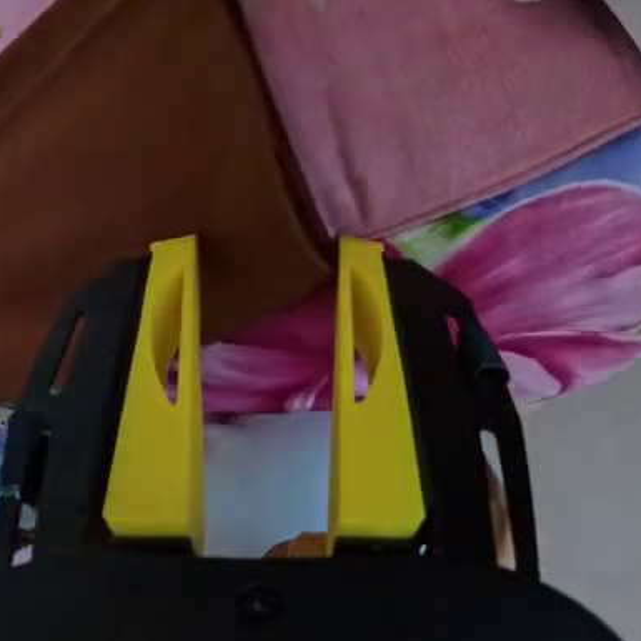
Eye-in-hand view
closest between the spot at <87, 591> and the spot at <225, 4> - the spot at <87, 591>
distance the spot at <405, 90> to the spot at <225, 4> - 3.4 inches
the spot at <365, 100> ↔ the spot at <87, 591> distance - 6.4 inches
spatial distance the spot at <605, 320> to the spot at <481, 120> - 3.6 inches
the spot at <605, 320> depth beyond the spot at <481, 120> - 0.9 inches
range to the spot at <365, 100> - 6.1 inches
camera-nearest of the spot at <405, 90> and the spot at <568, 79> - the spot at <568, 79>
